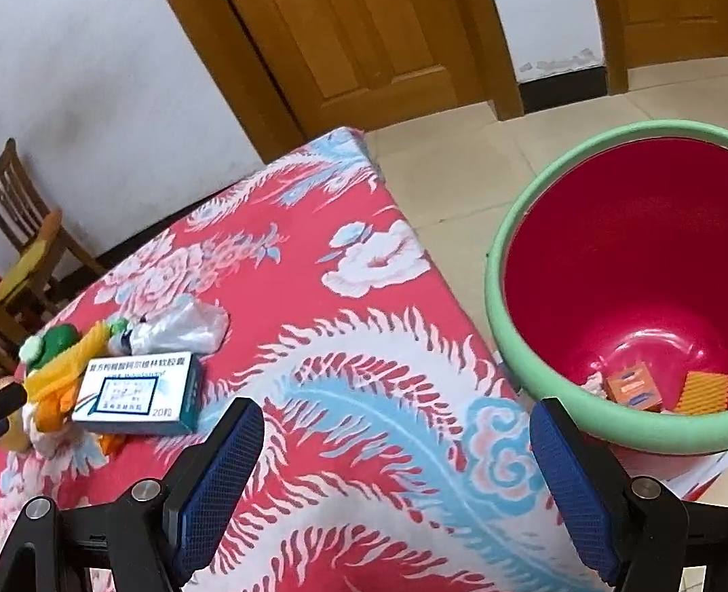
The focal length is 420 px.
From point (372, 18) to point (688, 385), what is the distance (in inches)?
60.40

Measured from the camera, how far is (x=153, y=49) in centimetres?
116.6

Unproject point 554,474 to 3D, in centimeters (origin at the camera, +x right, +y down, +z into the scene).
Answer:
(4.6, 4.4, 8.9)

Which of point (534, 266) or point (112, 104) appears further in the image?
point (112, 104)

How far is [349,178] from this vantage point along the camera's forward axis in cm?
34.1

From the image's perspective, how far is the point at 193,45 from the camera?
117.5 centimetres

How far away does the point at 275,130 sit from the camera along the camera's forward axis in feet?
4.96

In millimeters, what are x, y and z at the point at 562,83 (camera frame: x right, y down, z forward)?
(689, -759, 1229)

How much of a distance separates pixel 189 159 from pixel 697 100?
1.96 meters

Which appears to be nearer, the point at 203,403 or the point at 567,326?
the point at 203,403

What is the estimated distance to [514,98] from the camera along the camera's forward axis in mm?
1295

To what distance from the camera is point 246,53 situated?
1.37 metres

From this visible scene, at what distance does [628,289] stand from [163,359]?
0.42m

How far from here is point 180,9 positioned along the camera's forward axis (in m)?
1.07

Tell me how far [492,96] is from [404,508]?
145.8 cm

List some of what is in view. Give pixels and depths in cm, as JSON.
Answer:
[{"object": "wrapper", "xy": [180, 330], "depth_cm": 25.9}, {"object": "box", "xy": [139, 395], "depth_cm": 22.6}]

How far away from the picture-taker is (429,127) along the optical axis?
1.52m

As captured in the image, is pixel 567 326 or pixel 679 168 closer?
pixel 679 168
